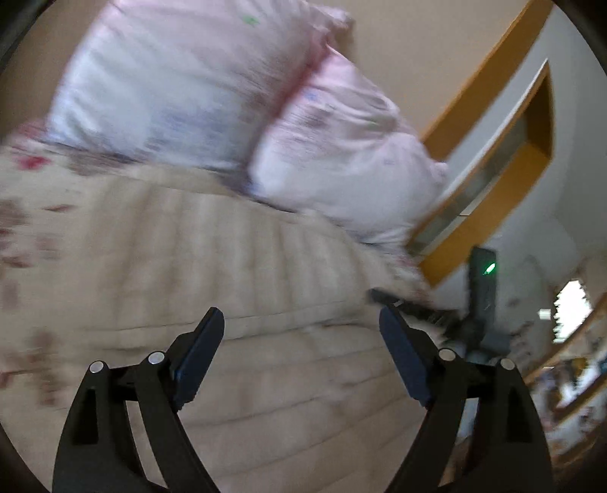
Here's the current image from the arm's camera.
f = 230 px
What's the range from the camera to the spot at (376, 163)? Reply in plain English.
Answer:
Along the camera's viewing axis, the spot at (376, 163) is 45.7 cm out.
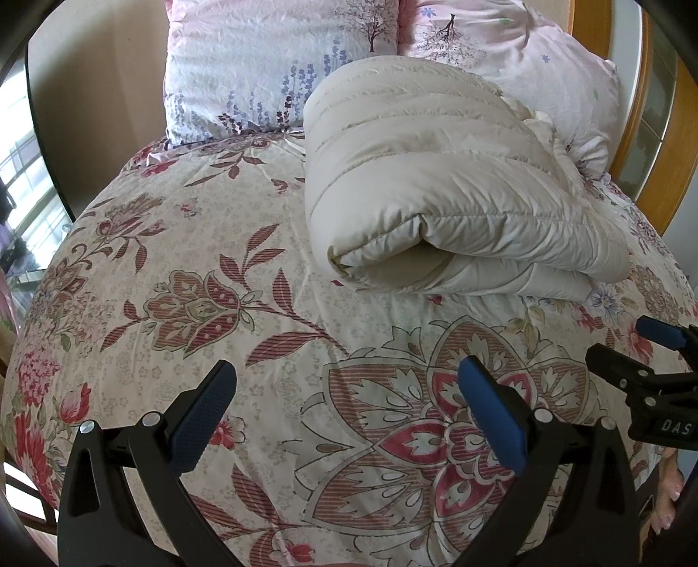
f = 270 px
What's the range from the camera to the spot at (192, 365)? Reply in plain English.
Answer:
Along the camera's viewing axis, the spot at (192, 365) is 13.6 cm out.
